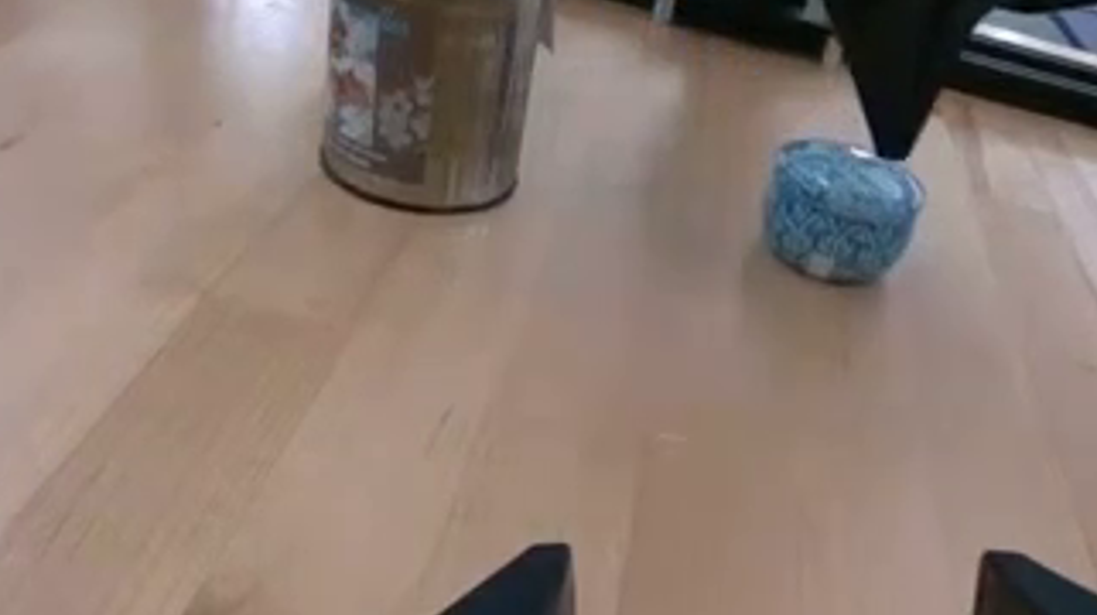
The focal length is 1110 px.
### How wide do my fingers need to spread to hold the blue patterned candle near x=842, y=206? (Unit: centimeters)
5.9 cm

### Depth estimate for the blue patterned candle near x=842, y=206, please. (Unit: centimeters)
42.6 cm

